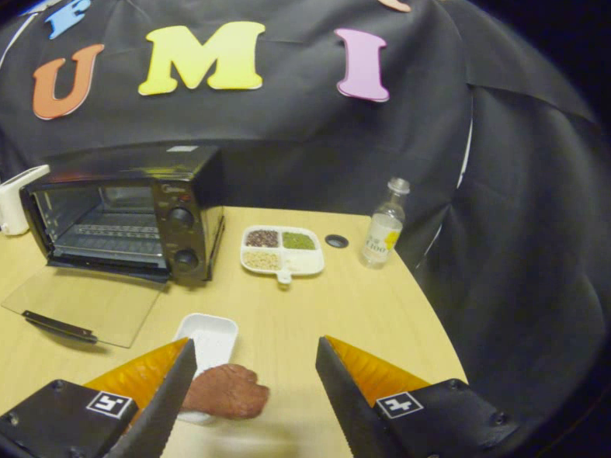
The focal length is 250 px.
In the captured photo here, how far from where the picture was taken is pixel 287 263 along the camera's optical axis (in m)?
0.449

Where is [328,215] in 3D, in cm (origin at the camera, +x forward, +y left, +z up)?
(68.2, -6.2, 4.3)

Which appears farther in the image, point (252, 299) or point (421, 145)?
point (421, 145)

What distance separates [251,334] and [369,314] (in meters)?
0.192

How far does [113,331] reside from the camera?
0.245 m

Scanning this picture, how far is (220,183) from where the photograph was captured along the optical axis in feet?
1.613

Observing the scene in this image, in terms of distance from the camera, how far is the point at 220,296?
1.205ft

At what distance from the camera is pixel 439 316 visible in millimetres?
769

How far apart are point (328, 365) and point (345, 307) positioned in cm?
28.2

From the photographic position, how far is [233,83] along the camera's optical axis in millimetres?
559

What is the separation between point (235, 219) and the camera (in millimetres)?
612

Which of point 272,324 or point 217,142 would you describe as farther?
point 217,142

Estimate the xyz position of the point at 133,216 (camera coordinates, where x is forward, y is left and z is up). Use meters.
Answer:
(0.447, 0.368, 0.039)

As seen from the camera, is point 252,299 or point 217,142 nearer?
point 252,299

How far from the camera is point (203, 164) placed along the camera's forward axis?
35.4cm

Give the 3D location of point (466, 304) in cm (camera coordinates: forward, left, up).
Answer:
(65.9, -55.3, -26.5)

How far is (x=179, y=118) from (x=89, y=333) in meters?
0.645

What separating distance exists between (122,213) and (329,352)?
54.8cm

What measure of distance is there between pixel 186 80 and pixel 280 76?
264 mm

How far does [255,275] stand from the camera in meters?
0.427

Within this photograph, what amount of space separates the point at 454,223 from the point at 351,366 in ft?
2.785
